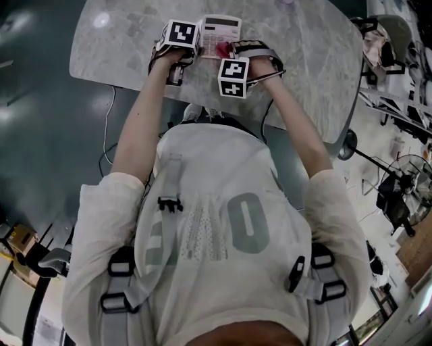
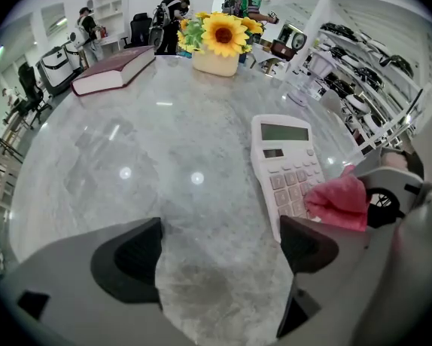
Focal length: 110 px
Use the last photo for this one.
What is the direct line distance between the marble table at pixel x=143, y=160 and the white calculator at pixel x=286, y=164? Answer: roughly 170 mm
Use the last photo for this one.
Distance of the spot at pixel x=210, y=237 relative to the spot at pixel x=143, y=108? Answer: roughly 207 mm
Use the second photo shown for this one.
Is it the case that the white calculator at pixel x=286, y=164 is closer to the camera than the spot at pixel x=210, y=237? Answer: no
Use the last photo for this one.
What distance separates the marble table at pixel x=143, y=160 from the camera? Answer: roughly 121 mm
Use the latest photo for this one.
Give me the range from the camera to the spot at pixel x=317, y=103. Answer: roughly 370 mm
